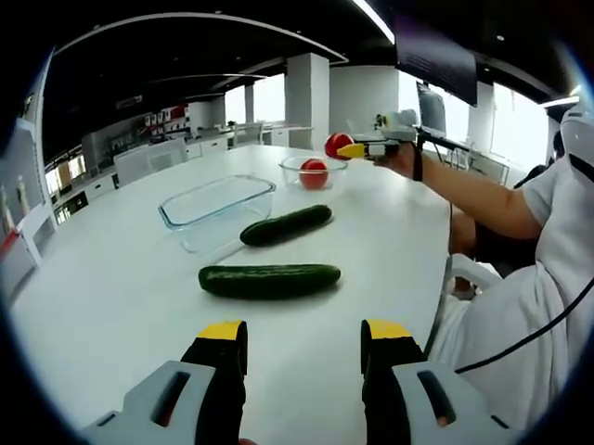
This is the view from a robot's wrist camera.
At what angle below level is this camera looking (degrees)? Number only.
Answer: 30
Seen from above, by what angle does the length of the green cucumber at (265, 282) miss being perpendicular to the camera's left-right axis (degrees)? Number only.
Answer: 86
